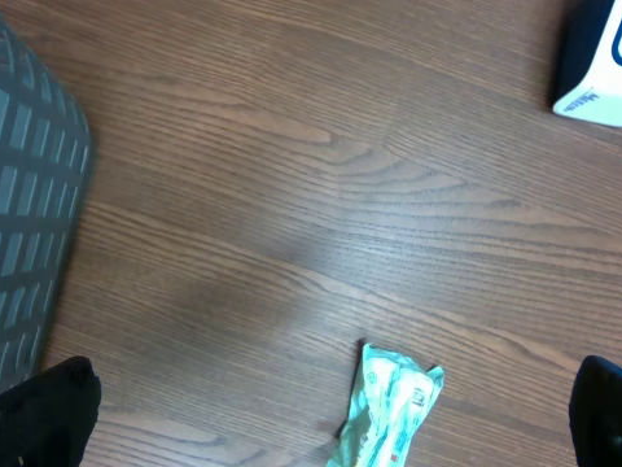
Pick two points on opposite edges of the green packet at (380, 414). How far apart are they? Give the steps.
Actual size ≈ 5.9 cm
Edge pixels: (350, 405), (418, 427)
Apparent size = √((418 − 350)² + (427 − 405)²) = 71 px
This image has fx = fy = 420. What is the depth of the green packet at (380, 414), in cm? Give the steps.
Depth = focal length × actual size / apparent size = 420 × 5.9 / 71 = 34.9 cm
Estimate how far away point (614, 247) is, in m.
0.397
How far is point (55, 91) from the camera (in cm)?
26.2
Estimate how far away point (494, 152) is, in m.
0.391
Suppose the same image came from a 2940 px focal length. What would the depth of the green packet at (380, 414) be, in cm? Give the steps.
Depth = focal length × actual size / apparent size = 2940 × 5.9 / 71 = 244.3 cm
